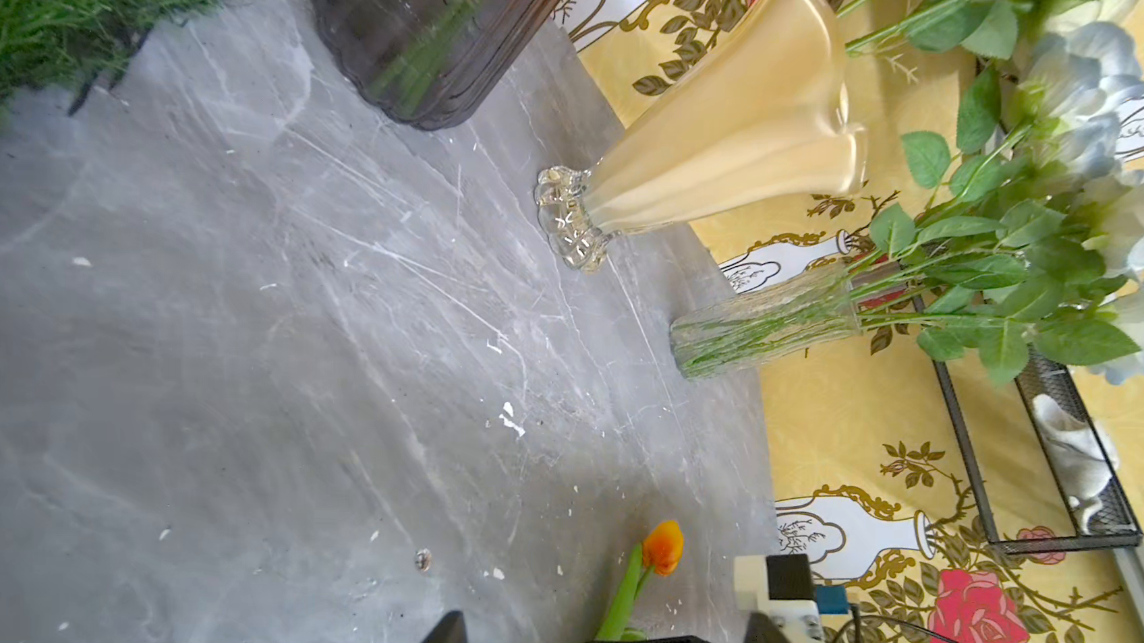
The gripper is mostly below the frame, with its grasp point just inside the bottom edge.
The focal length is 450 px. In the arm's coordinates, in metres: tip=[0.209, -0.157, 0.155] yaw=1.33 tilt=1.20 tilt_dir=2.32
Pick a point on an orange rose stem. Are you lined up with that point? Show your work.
Orange rose stem: pixel (620, 614)
Where the gripper would land if lowered vertically: (283, 623)
Gap right in the image ~ 0.211 m
Gap up in the image ~ -0.001 m
Image right, in the arm's axes = (cos(yaw), sin(yaw)) = (cos(1.33), sin(1.33)) = (0.238, 0.971)
Image up, in the arm's axes = (-sin(yaw), cos(yaw)) = (-0.971, 0.238)
Move = gap right * image right + gap up * image up = 0.211 * (0.238, 0.971) + (-0.001) * (-0.971, 0.238) = (0.051, 0.205) m
Goal = tip + move = (0.209, -0.157) + (0.051, 0.205) = (0.260, 0.048) m
Length of the move = sqrt(0.051**2 + 0.205**2) = 0.211 m
Lined up (within 0.02 m)? 0.211 >= 0.02, so no
